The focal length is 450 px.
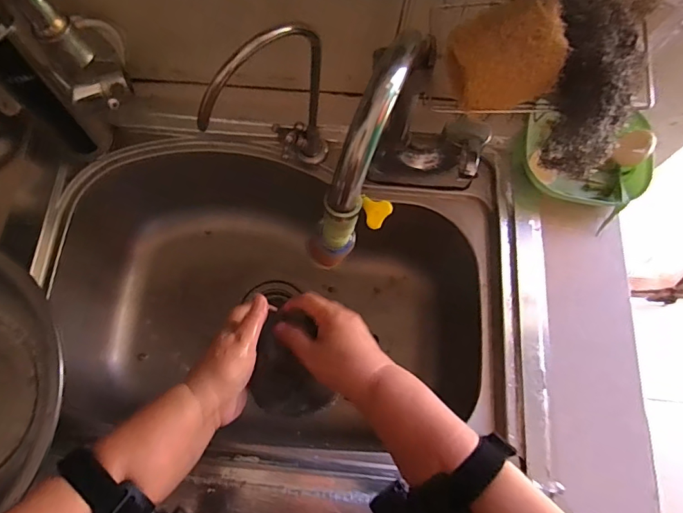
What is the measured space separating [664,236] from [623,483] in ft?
3.585

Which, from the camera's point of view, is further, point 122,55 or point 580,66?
point 122,55

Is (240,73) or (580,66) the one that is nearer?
(580,66)

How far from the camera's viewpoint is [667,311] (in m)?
1.482

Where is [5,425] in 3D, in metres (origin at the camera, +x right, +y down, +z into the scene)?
(-0.360, 0.181, 0.440)

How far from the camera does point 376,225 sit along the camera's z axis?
14.11 inches

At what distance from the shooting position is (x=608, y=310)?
0.521 metres

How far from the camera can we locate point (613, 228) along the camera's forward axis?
0.545 m

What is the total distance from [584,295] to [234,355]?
0.398 m

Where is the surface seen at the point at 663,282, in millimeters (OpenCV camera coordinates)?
(888, 76, 1339)

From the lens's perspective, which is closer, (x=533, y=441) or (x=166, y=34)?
(x=533, y=441)

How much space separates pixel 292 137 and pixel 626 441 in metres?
0.479

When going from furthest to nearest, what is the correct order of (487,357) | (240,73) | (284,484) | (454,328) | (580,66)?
1. (454,328)
2. (240,73)
3. (487,357)
4. (284,484)
5. (580,66)

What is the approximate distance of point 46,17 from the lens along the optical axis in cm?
24.3

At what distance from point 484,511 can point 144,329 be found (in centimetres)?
55.5

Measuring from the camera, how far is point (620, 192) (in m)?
0.546

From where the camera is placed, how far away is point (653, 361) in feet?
4.939

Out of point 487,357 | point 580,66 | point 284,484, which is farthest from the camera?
point 487,357

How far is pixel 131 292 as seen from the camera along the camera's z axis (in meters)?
0.666

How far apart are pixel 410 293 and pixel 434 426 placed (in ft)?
1.288

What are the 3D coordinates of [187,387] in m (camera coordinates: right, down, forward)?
(-0.127, 0.107, 0.351)

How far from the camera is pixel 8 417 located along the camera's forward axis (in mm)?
442

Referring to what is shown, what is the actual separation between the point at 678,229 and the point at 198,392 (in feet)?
4.636
